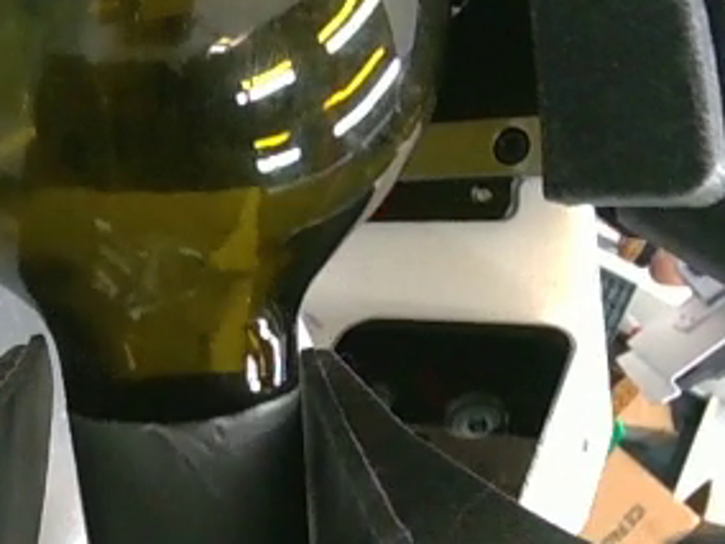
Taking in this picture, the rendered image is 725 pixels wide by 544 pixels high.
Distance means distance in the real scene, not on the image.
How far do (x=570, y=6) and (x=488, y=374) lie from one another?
64 millimetres

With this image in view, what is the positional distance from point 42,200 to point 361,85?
1.39 inches

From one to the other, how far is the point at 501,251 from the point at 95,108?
0.088m

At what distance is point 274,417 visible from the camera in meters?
0.118

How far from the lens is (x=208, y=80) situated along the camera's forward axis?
0.097 metres

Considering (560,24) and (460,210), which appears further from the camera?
(460,210)

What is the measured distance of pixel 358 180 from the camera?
11.1 centimetres

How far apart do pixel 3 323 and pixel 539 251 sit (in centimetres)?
30.8

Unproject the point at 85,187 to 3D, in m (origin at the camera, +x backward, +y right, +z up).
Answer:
(-0.097, -0.028, 0.008)

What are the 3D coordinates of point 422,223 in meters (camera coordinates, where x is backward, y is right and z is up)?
(-0.170, 0.010, 0.008)

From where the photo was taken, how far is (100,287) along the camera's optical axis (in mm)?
105

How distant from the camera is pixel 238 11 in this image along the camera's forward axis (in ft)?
0.318

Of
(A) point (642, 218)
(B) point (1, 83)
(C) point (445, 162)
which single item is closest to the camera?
(B) point (1, 83)

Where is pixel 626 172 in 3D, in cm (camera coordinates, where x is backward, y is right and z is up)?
(-13.3, 3.3, 1.3)

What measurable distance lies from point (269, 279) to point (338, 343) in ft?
0.233

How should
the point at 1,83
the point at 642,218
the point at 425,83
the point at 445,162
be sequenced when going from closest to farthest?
the point at 1,83
the point at 425,83
the point at 445,162
the point at 642,218

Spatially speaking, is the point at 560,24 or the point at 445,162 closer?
the point at 560,24

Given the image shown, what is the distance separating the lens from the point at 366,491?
0.304 feet

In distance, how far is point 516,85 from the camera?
150 mm

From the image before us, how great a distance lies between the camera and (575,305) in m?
0.169

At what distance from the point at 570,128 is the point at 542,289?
3.9 cm

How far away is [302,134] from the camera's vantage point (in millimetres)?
103

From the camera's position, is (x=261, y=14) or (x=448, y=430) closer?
(x=261, y=14)
